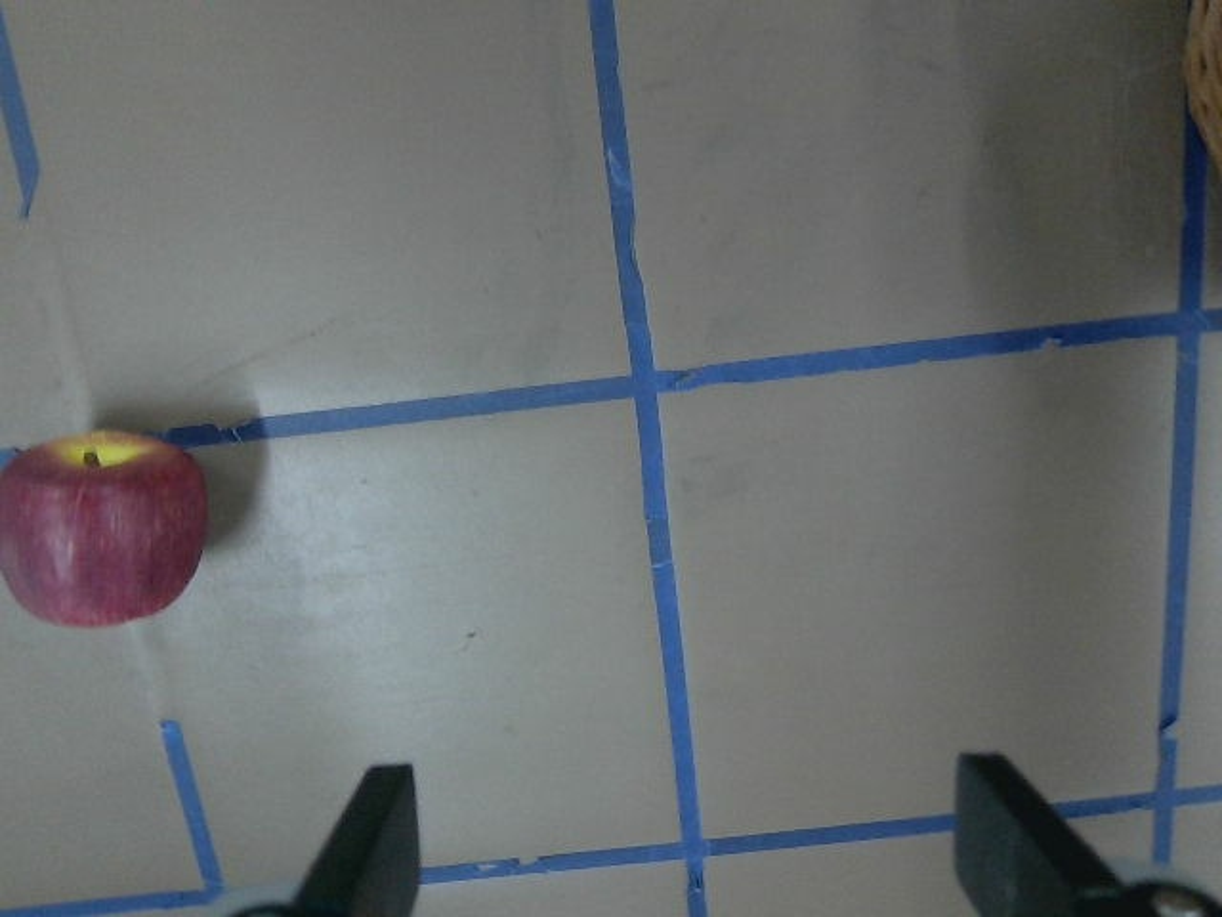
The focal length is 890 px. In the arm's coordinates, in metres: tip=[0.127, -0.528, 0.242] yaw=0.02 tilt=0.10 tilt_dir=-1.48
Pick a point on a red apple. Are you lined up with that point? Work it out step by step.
Red apple: at (104, 511)
Going straight down, the gripper lands at: (641, 482)
Offset right in the image ≈ -0.204 m
Offset up in the image ≈ 0.008 m (measured parallel to the ground, though from here the point appears below the landing spot)
Image right, in the arm's axes = (cos(yaw), sin(yaw)) = (cos(0.02), sin(0.02)) = (1.000, 0.020)
Image up, in the arm's axes = (-sin(yaw), cos(yaw)) = (-0.020, 1.000)
Move = offset right · image right + offset up · image up = -0.204 · (1.000, 0.020) + 0.008 · (-0.020, 1.000) = (-0.204, 0.004) m
New position = tip + move = (0.127, -0.528) + (-0.204, 0.004) = (-0.077, -0.524) m
Length of the move = √((-0.204)² + 0.004²) = 0.204 m
Lined up (within 0.02 m)? 0.204 ≥ 0.02, so no
